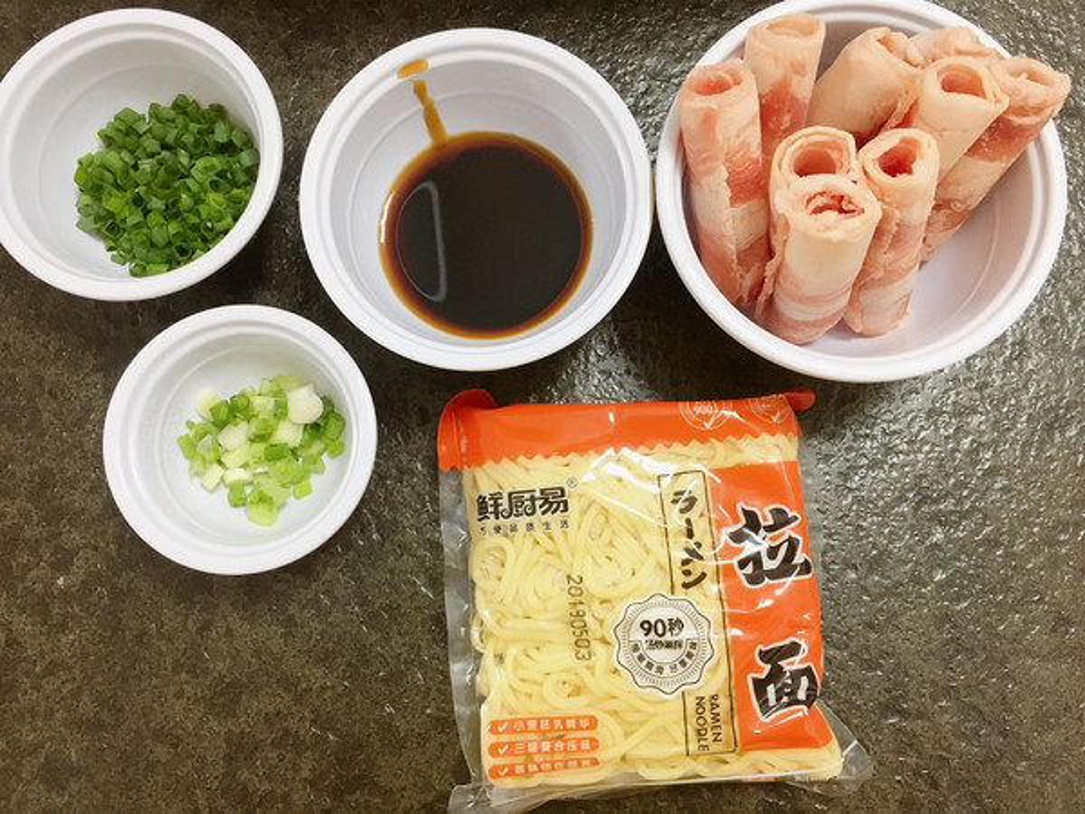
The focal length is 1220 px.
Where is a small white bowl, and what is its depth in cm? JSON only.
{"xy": [463, 105], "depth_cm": 44.4}
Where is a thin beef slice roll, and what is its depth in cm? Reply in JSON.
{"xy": [726, 176], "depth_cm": 38.7}
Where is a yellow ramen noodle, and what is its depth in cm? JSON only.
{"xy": [586, 608], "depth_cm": 42.8}
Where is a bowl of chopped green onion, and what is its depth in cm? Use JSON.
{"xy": [241, 440], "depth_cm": 45.3}
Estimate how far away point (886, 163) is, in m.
0.379
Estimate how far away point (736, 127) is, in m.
0.378
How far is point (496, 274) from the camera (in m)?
0.449
